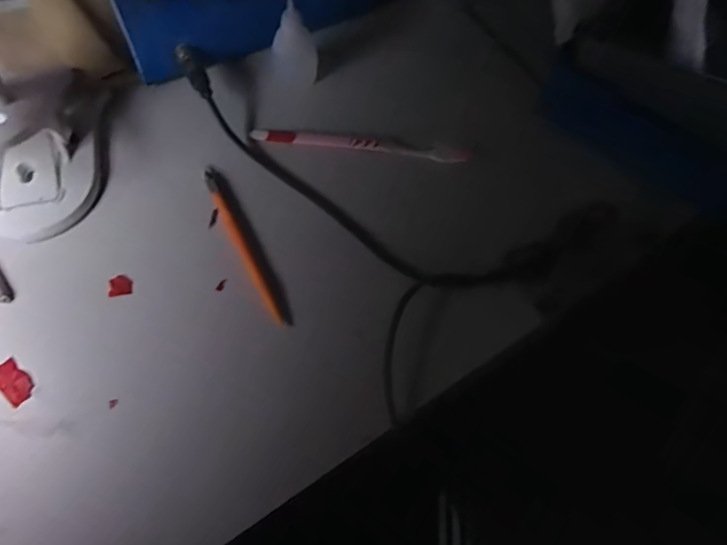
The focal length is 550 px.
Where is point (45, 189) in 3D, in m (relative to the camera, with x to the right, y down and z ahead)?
(-0.229, -0.060, 0.390)

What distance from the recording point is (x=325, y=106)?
18.43 inches

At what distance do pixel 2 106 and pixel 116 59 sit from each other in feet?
0.350

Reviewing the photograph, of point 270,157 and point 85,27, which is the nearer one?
point 270,157

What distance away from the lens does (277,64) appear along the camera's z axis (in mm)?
431

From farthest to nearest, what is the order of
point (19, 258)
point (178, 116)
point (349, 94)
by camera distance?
1. point (349, 94)
2. point (178, 116)
3. point (19, 258)

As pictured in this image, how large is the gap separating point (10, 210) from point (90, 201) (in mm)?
54

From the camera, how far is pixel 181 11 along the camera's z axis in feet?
1.381

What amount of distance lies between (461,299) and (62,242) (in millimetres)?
286

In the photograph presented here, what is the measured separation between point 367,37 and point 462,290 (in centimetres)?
24.6

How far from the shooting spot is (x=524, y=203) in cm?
42.0

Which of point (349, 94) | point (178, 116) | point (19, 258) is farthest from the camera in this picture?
point (349, 94)

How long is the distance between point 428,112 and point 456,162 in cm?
6.2

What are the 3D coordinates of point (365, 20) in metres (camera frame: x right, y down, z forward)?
(0.002, -0.221, 0.486)

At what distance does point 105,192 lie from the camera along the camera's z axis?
15.92 inches

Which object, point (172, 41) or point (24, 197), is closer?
point (24, 197)

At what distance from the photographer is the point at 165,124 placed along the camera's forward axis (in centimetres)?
42.1

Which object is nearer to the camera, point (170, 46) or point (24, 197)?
point (24, 197)

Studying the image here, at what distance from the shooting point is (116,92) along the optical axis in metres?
0.434

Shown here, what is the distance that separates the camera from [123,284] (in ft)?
1.240

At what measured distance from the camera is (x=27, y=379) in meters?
0.350

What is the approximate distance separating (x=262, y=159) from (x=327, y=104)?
0.086 metres

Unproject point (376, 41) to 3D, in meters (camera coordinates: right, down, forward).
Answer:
(0.012, -0.202, 0.482)
